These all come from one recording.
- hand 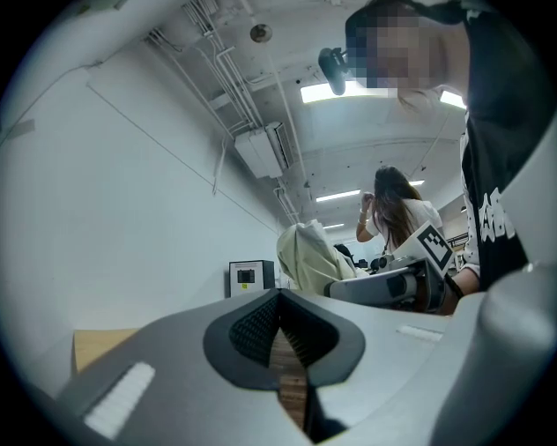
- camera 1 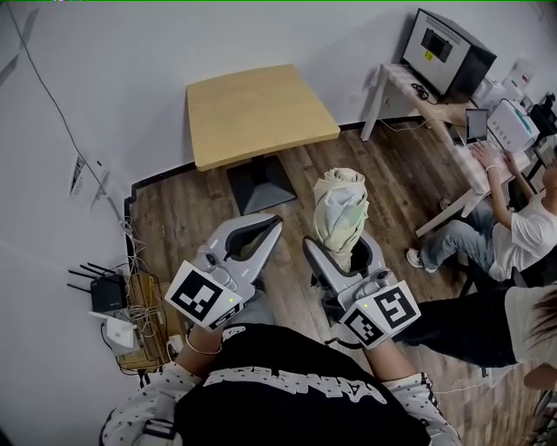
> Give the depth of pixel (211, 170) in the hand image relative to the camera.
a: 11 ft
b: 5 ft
b
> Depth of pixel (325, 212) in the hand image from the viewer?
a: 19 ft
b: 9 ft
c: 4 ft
a
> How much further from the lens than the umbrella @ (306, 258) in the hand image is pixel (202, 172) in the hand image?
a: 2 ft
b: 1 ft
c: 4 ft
c
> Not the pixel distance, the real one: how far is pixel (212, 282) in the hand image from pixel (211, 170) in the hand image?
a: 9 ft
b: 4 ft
b
